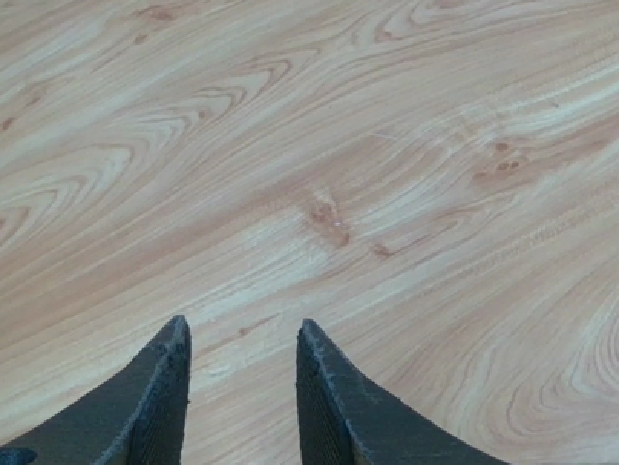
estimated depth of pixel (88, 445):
8 cm
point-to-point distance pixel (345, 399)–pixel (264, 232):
24 cm
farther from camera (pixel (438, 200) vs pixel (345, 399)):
Pixel (438, 200)
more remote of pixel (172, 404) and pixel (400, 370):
Pixel (400, 370)
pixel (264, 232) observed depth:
33 cm
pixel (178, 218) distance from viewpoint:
34 cm
